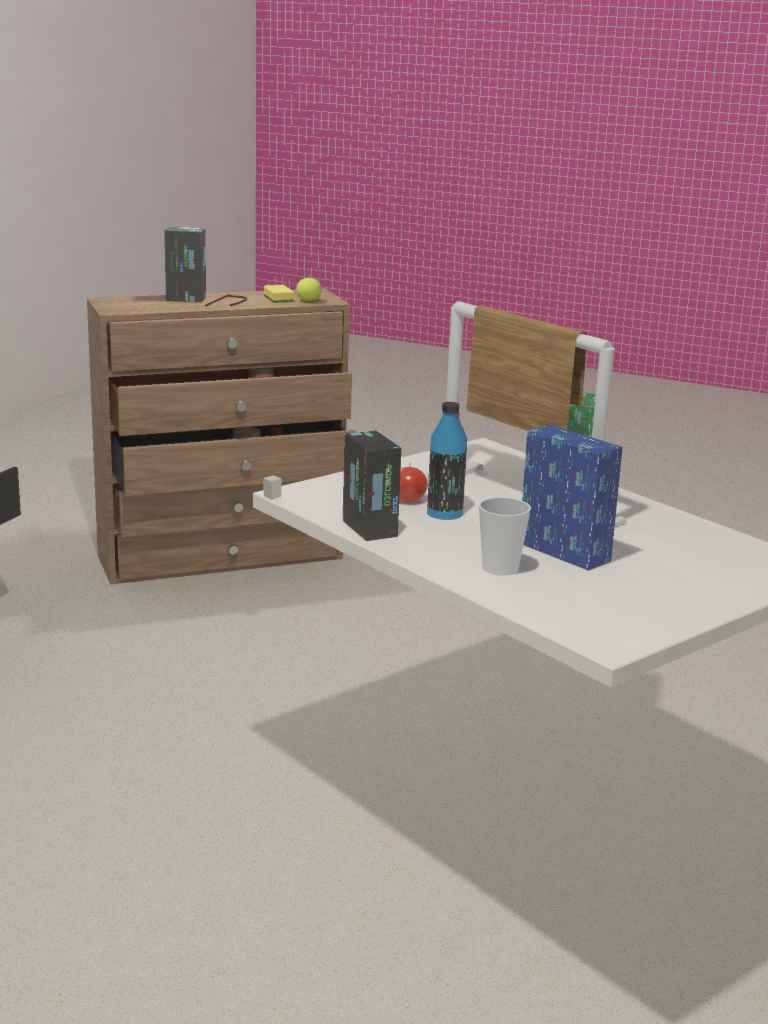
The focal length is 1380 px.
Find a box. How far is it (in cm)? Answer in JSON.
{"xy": [571, 495], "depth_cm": 223.5}
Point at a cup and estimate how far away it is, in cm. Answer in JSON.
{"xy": [502, 534], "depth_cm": 218.0}
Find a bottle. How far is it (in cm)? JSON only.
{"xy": [447, 466], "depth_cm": 240.2}
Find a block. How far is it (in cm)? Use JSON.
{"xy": [272, 487], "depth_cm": 249.5}
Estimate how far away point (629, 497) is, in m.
2.580
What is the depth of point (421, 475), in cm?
249.2
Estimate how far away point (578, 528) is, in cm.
224.0
